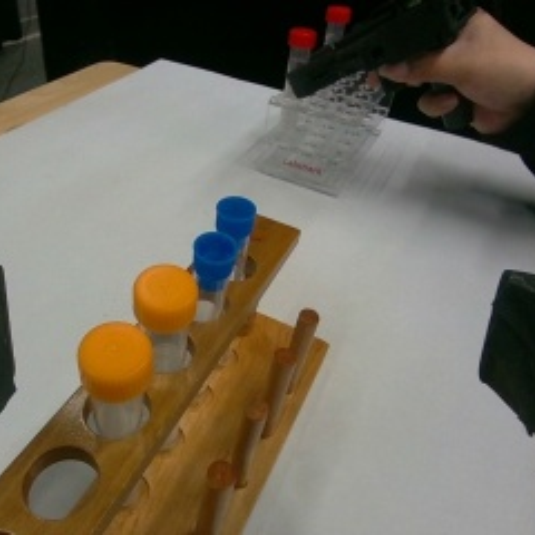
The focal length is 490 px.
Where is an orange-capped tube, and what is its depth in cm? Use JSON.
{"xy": [117, 368], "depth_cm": 13.0}
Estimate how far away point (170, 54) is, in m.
1.242
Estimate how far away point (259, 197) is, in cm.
43.0
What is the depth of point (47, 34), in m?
1.478
